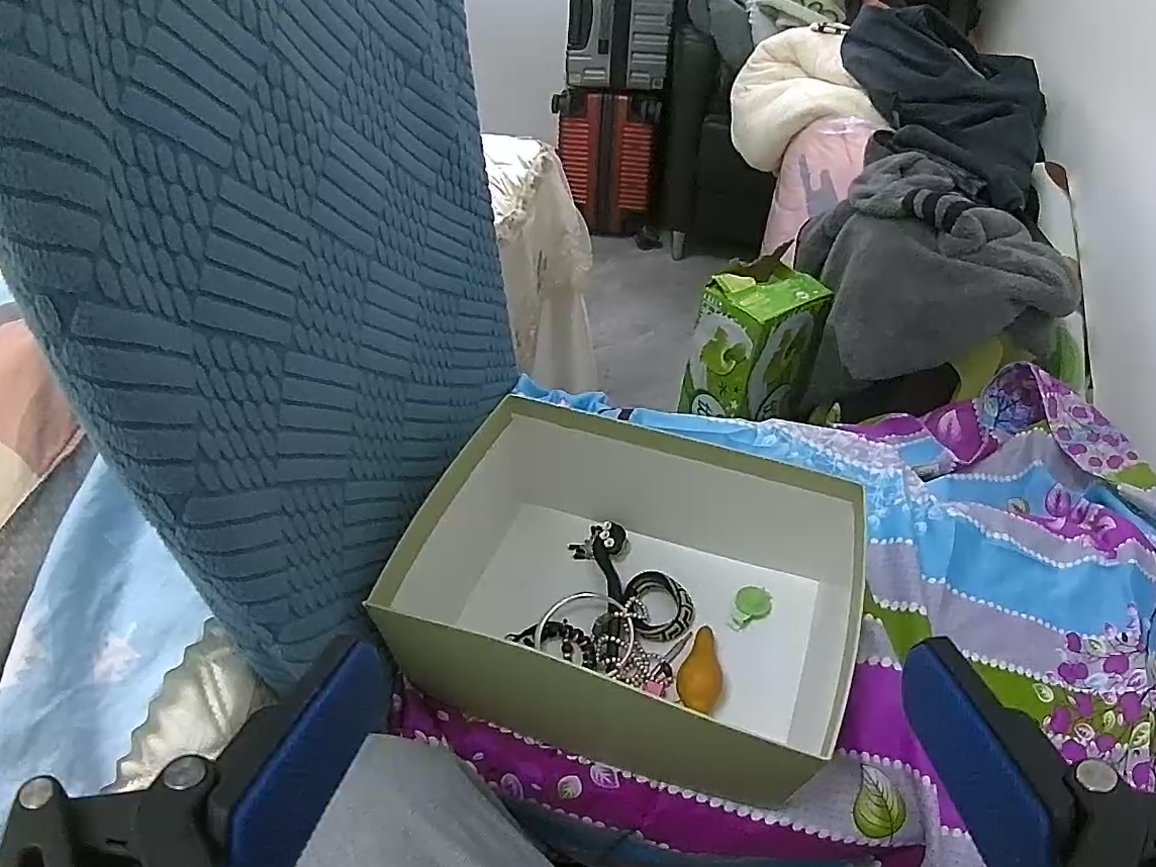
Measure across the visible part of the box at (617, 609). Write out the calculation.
True size ≈ 20.2 cm
Endpoints: (579, 754), (664, 433)
Size in the image = √((664 - 579)² + (754 - 433)²) = 332 px
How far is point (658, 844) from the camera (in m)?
0.33
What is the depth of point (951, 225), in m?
0.67
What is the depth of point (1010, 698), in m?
0.37
